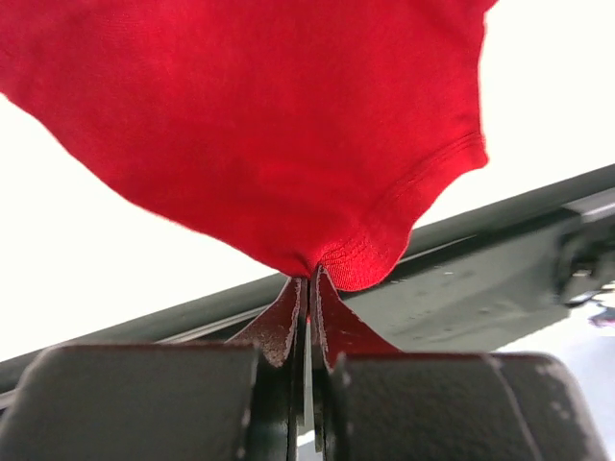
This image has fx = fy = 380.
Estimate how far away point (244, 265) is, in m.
0.217
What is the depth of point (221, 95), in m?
0.167
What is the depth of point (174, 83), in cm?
16.0
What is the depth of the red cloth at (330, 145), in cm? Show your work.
True span ≈ 21.7 cm
Endpoints: (62, 145), (482, 145)
Span in the image = 482 − 62 = 420 px
Depth = focal length × true span / span in the image = 380 × 21.7 / 420 = 19.6 cm
